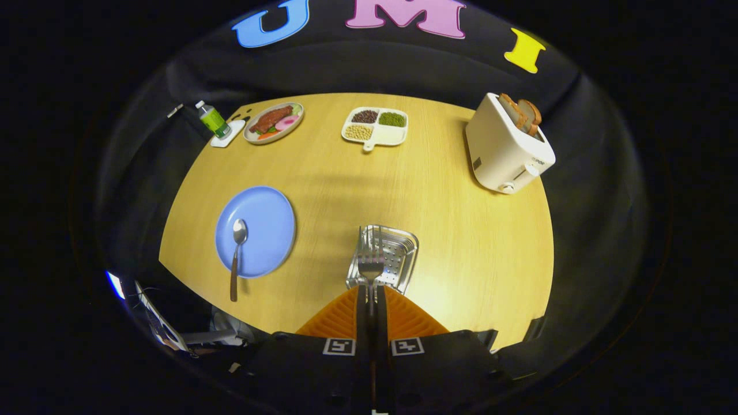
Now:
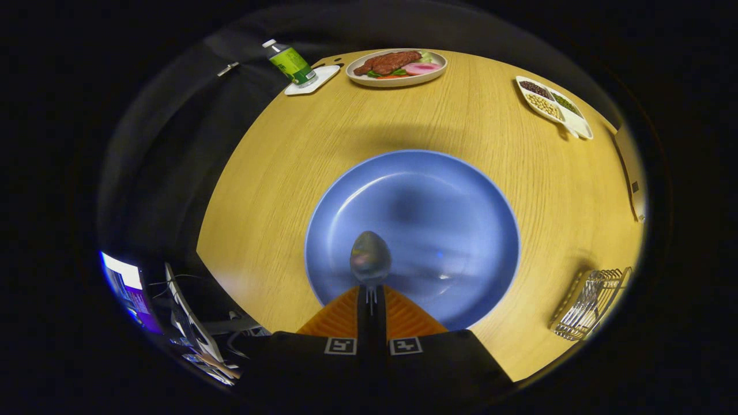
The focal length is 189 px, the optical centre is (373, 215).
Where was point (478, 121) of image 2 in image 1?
[300, 161]
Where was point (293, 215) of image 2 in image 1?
[213, 224]
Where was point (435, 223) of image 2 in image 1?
[265, 219]
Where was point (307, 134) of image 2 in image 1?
[221, 178]
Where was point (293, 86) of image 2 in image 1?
[215, 138]
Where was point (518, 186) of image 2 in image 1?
[309, 195]
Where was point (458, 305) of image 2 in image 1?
[275, 257]
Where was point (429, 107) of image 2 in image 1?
[278, 156]
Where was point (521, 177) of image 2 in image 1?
[313, 190]
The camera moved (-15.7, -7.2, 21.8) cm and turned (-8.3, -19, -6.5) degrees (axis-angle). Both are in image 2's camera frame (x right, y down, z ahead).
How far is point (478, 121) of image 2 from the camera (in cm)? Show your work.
Match in image 1: (300, 161)
Lens distortion: too large to triangulate
Depth ~ 19.9 cm
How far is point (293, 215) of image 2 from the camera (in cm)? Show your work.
Match in image 1: (213, 224)
Lens distortion: too large to triangulate
Depth ~ 24.3 cm
